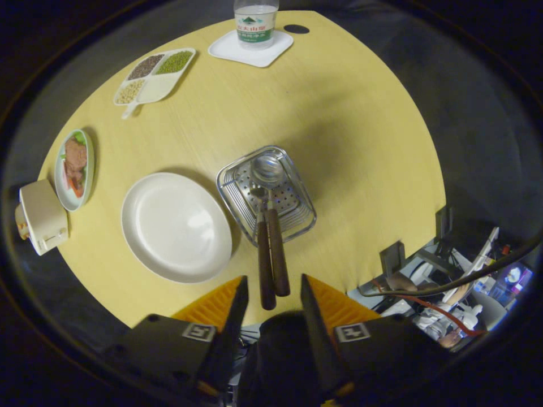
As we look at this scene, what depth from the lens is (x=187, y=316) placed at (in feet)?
0.243

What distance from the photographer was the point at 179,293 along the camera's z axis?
1.027 feet

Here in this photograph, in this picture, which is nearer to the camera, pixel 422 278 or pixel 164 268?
pixel 164 268

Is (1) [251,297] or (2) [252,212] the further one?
(1) [251,297]

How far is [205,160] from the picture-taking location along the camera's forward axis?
10.70 inches

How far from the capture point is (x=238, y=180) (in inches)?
10.85

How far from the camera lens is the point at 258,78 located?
0.821 ft

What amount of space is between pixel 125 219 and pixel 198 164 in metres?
0.176

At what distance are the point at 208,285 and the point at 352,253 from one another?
0.285 metres

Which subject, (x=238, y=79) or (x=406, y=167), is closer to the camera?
(x=238, y=79)

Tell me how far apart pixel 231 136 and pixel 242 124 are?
0.028m

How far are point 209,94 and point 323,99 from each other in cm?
19.4

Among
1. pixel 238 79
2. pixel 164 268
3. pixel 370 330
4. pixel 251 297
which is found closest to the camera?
pixel 370 330

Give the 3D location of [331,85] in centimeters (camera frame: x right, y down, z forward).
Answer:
(10.3, -24.8, 25.8)

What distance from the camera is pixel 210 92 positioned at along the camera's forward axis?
250 millimetres

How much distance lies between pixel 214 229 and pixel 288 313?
0.860 feet

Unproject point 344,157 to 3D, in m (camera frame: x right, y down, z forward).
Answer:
(0.120, -0.089, 0.282)

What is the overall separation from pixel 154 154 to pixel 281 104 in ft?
0.766

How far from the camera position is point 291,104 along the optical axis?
10.35 inches

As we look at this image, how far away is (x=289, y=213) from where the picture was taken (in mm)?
290

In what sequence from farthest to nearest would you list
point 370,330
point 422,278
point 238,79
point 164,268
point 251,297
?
point 422,278 > point 251,297 > point 164,268 > point 238,79 > point 370,330

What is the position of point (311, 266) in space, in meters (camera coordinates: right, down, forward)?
(0.072, 0.130, 0.311)

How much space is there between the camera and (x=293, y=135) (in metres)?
0.272
